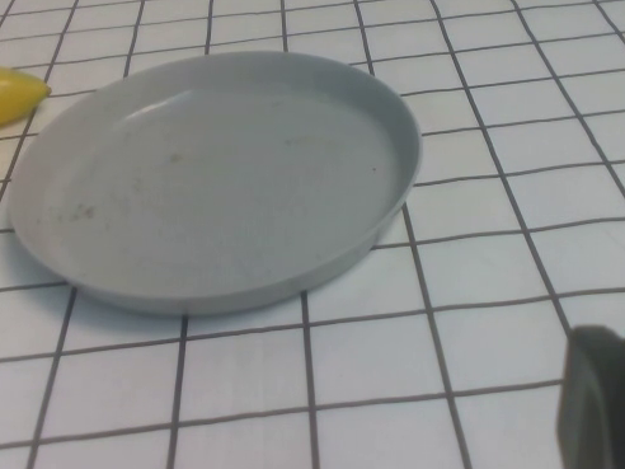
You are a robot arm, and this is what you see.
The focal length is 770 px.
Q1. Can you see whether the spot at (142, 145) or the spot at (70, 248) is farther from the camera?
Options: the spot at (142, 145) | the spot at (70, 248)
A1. the spot at (142, 145)

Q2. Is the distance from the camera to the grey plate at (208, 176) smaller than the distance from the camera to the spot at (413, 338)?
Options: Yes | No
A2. No

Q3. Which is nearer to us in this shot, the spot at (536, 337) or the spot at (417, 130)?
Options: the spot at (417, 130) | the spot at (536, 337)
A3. the spot at (536, 337)

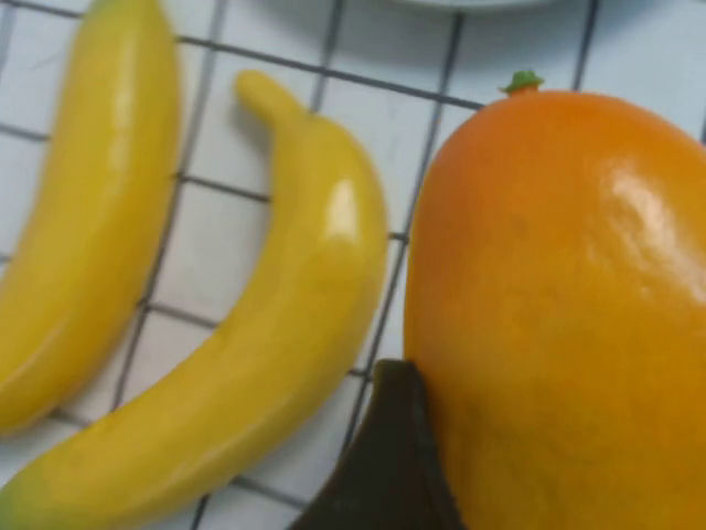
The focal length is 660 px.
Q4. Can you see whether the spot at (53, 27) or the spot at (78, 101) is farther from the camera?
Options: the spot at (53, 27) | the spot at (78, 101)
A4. the spot at (53, 27)

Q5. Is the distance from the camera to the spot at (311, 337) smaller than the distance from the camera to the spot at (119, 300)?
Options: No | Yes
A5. Yes

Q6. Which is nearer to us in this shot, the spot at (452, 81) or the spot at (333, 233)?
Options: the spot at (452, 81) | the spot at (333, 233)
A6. the spot at (333, 233)

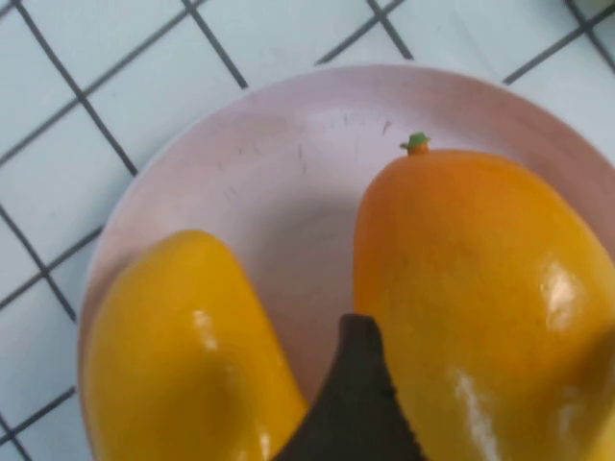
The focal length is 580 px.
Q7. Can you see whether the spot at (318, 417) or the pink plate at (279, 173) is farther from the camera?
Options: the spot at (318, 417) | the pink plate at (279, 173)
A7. the pink plate at (279, 173)

